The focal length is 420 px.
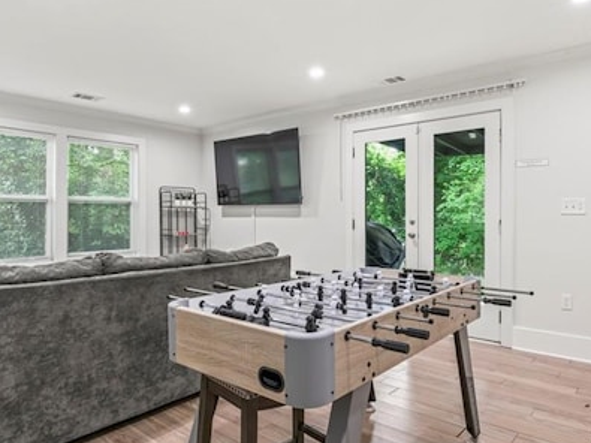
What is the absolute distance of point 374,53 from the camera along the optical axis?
337 centimetres

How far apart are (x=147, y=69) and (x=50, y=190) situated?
2.17m

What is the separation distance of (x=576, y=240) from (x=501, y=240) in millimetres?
554

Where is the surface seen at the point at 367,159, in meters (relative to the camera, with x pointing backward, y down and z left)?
(-4.56, -0.67, -0.78)

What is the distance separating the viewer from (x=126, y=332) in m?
2.30

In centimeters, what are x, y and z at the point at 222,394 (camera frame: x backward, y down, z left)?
(-148, 59, 25)

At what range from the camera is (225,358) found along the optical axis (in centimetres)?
133

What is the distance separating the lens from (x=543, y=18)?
273cm

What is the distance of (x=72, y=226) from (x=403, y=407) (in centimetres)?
438

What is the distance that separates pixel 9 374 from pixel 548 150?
12.6 feet

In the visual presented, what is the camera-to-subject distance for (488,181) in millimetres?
3724

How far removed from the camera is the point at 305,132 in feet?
16.8

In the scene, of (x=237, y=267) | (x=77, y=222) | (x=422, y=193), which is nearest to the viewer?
(x=237, y=267)

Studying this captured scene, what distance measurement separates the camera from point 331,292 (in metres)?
2.01

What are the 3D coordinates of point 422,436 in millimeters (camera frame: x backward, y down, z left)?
(-2196, 1111, -663)

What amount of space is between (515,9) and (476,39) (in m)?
0.47

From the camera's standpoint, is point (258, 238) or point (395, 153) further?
point (258, 238)

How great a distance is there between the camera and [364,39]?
10.2 feet

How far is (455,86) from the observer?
3898 mm

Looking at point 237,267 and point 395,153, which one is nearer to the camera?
point 237,267

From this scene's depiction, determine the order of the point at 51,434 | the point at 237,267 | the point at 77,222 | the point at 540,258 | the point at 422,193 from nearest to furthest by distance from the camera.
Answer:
the point at 51,434 → the point at 237,267 → the point at 540,258 → the point at 422,193 → the point at 77,222

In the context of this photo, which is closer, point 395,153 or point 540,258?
point 540,258

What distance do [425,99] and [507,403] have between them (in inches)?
107
